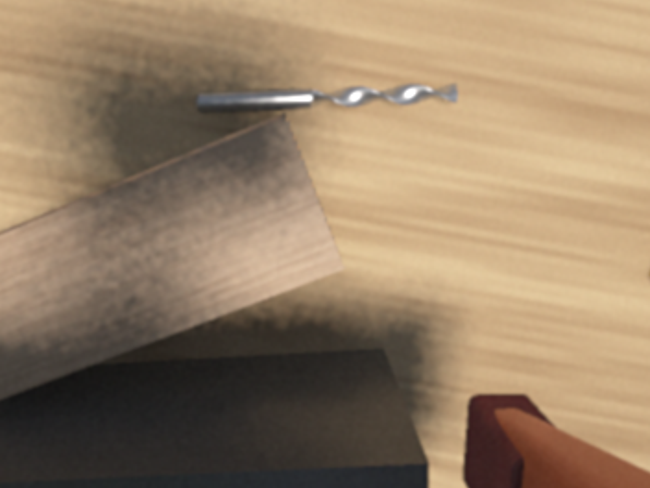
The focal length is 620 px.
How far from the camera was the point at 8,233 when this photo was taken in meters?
0.123

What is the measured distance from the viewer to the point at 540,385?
0.563ft

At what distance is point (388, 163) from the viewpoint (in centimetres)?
15.5

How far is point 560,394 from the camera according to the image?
172 millimetres

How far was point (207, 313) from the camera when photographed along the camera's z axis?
12.9 cm

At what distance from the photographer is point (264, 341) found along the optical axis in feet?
0.537

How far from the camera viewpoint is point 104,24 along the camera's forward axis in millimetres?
144

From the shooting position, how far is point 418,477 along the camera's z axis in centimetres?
11.5

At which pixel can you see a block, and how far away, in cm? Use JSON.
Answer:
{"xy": [122, 267], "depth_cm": 12.6}

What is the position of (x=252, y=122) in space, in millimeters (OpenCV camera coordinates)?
(-18, -29, 151)
